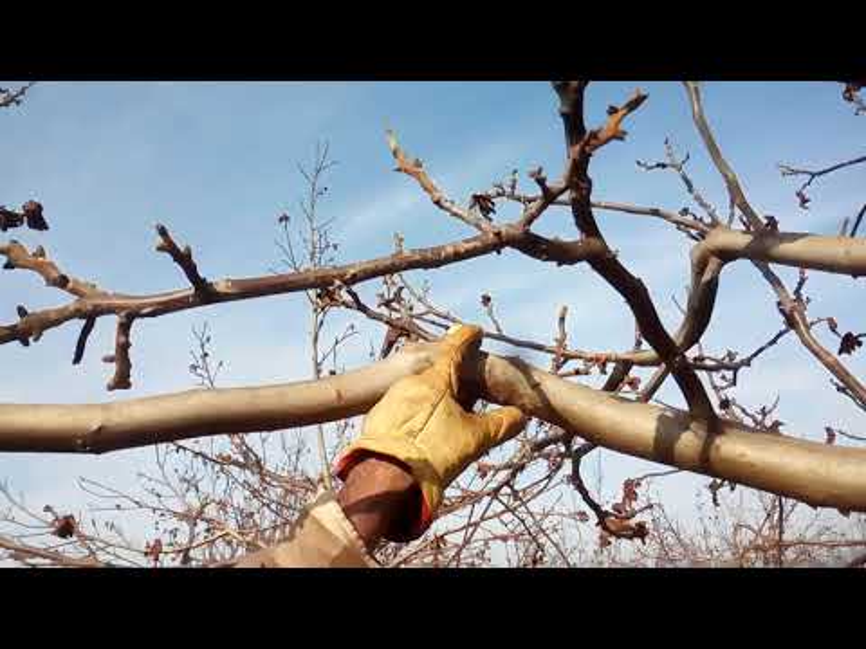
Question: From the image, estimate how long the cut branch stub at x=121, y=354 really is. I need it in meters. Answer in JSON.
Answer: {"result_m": 0.064}

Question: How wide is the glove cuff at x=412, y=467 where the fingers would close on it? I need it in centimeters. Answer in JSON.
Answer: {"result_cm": 8.4}

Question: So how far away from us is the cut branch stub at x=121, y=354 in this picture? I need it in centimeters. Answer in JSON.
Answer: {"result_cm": 96.5}

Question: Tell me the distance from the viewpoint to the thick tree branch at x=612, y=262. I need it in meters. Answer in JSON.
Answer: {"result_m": 0.925}

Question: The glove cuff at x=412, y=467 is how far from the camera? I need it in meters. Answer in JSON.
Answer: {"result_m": 0.920}

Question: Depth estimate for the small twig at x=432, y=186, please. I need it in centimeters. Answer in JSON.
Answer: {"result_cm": 103.0}

